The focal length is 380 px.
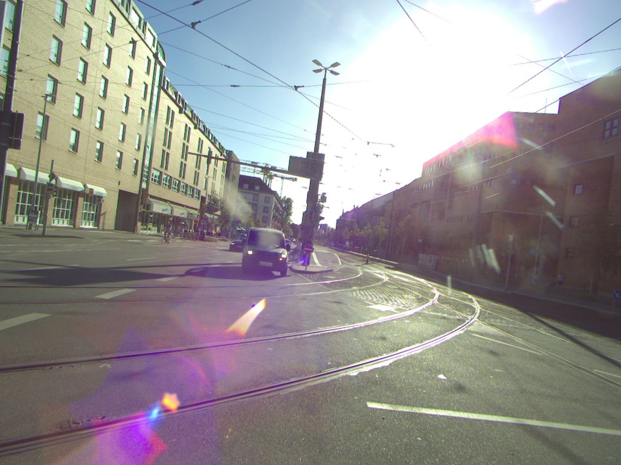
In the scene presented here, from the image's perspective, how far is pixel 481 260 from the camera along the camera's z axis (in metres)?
55.1

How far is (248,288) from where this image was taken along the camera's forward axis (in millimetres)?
10516

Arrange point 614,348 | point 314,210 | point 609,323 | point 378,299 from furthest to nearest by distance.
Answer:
1. point 314,210
2. point 609,323
3. point 378,299
4. point 614,348

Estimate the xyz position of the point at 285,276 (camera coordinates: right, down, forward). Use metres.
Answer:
(-0.98, 1.65, 14.83)

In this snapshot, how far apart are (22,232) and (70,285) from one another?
63.9ft

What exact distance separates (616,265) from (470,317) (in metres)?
25.3

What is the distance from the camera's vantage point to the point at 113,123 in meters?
37.4

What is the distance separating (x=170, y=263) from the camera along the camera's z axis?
14653 millimetres

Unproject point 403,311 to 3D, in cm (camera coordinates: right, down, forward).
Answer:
(243, 200, 995)

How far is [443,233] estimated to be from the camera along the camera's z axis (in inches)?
2345

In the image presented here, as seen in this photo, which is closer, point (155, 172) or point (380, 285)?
point (380, 285)

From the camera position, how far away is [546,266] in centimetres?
5225

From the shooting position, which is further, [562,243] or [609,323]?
[562,243]

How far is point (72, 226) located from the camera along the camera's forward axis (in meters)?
32.6

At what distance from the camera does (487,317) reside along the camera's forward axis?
10.7 meters

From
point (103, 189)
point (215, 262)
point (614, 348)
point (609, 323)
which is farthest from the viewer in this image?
point (103, 189)

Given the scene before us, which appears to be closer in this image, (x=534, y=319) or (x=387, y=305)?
(x=387, y=305)

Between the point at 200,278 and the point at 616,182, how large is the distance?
40505mm

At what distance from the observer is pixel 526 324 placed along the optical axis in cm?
1043

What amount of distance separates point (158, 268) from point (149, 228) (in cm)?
4900

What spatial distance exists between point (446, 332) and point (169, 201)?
5301 centimetres

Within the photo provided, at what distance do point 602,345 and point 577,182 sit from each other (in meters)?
39.4

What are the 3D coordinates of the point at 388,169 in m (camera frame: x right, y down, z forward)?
(4.07, -3.17, 20.09)
